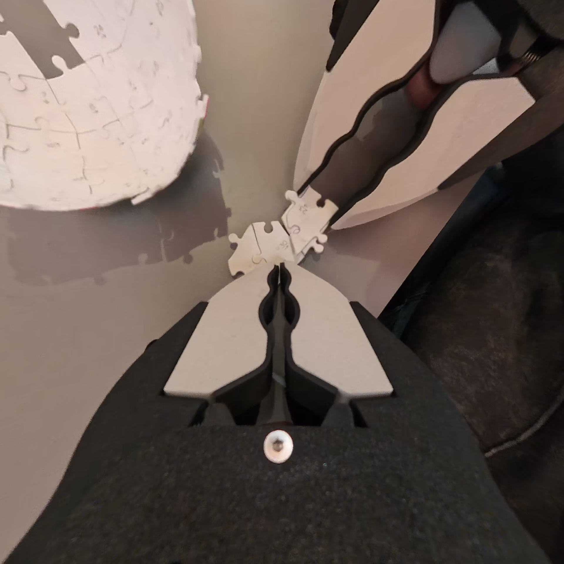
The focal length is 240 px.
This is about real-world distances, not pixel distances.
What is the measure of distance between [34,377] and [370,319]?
0.549 ft

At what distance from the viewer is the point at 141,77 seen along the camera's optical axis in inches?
4.75

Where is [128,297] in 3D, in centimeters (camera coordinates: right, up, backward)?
(-8.7, -0.9, -13.4)

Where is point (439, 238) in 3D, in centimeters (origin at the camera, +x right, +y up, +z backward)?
(19.1, 5.3, -28.6)

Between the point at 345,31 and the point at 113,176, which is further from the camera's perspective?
the point at 113,176

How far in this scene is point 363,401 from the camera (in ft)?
0.202

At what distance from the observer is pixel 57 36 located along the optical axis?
0.460 ft

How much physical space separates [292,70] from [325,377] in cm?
20.7

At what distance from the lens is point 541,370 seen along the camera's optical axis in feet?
0.641

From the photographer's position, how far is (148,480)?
0.145ft

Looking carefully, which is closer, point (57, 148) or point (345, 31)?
point (345, 31)

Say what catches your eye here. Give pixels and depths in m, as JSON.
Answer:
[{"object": "grey matte tabletop", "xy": [91, 320], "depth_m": 0.130}]

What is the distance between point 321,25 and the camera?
180 millimetres

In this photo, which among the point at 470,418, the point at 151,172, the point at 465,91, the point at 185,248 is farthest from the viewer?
the point at 470,418

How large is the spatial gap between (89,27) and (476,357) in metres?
0.334

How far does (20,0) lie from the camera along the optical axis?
144 mm

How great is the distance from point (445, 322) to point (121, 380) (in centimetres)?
24.9

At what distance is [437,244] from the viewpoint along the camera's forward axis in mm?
287
